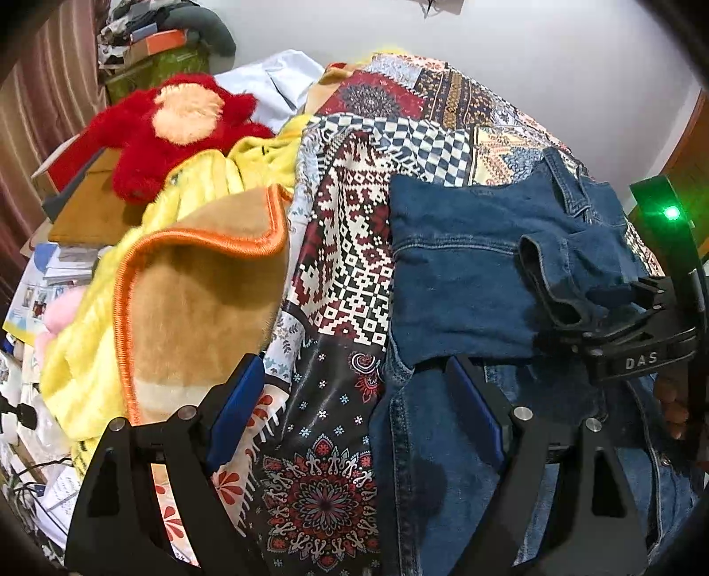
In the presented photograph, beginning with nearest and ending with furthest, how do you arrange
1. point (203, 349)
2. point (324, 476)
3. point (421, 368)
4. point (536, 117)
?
point (203, 349)
point (324, 476)
point (421, 368)
point (536, 117)

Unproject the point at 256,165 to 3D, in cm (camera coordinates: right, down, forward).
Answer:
(-9.3, -11.3, 22.9)

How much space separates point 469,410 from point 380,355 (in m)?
0.118

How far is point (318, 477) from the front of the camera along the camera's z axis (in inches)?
5.79

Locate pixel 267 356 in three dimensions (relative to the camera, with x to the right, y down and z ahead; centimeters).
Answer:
(-5.2, 4.3, 15.6)

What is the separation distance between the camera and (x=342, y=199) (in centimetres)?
23.8

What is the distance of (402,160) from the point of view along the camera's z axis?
0.936 feet

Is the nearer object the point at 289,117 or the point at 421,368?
the point at 421,368

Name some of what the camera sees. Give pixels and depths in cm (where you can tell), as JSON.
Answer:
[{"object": "white cloth", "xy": [274, 80], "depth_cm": 56.0}, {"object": "white wall", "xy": [532, 56]}, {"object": "fuzzy yellow blanket", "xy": [80, 371]}]

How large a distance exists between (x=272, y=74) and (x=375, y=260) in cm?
69.6

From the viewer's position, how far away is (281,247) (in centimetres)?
13.6

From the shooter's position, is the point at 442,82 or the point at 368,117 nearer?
the point at 368,117

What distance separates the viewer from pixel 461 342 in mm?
184

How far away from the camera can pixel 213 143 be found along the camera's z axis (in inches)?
12.06

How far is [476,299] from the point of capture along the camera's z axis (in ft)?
0.656

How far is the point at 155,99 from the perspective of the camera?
0.261 m

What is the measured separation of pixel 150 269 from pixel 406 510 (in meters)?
0.196

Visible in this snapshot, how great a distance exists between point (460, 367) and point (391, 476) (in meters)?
0.102
